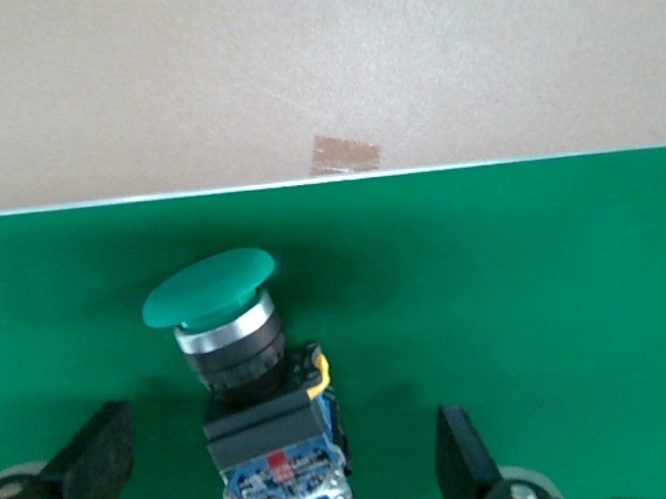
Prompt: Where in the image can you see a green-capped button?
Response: 246,391

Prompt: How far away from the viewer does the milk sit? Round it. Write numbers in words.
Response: not in the image

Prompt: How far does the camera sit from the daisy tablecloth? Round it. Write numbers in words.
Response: no daisy tablecloth in this image

